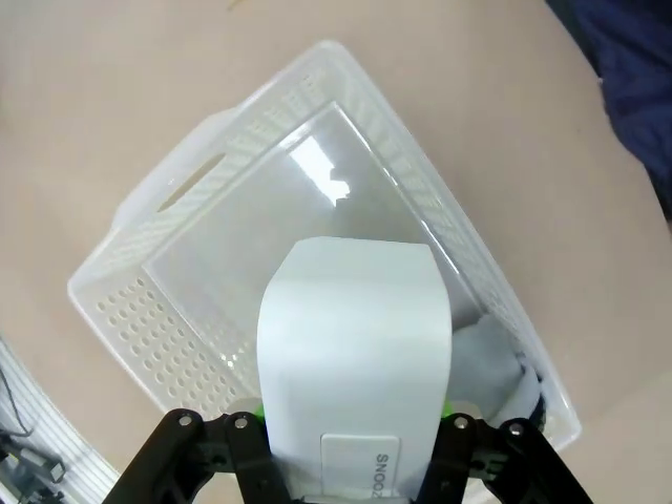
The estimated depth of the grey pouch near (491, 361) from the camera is 8.5 inches.
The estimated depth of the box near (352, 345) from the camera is 3.2 inches.
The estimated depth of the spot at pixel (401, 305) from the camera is 3.3 inches.
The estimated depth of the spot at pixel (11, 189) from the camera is 11.4 inches.
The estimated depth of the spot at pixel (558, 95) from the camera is 8.3 inches.
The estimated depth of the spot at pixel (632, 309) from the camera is 9.1 inches.
